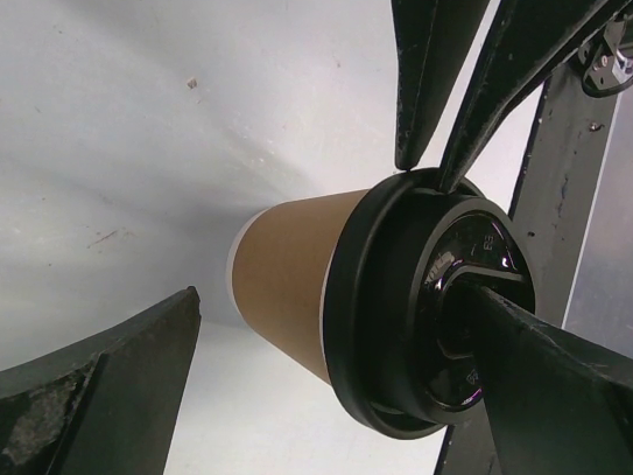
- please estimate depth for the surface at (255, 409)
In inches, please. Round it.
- about 9 in
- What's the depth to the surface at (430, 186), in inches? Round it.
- about 6 in
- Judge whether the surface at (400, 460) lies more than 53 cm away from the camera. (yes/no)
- no
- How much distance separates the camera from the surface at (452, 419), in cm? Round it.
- about 15 cm
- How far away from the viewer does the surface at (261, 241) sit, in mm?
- about 190 mm
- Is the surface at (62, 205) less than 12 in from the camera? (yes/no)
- yes
